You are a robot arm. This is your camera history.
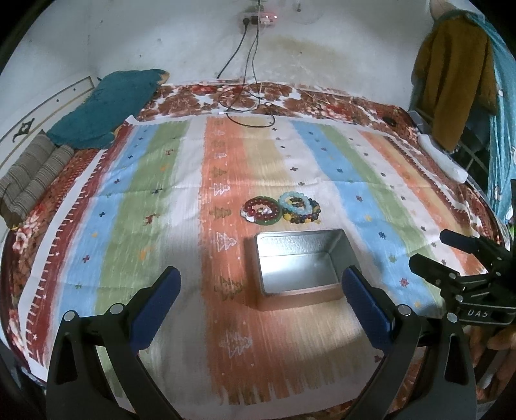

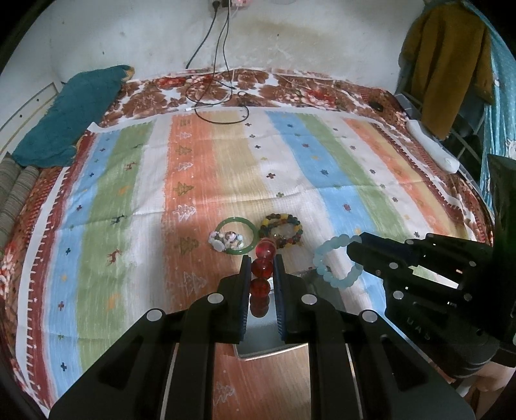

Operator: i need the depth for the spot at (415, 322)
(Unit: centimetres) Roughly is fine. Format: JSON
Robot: {"estimate_cm": 7}
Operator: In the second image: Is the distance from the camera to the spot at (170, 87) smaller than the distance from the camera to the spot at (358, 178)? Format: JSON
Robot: {"estimate": false}
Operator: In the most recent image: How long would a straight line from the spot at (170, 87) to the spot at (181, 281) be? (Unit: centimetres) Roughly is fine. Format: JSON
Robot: {"estimate_cm": 80}
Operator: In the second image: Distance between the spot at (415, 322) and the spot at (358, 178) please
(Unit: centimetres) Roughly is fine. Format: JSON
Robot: {"estimate_cm": 47}
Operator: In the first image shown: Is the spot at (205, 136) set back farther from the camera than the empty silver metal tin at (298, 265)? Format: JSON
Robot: {"estimate": true}
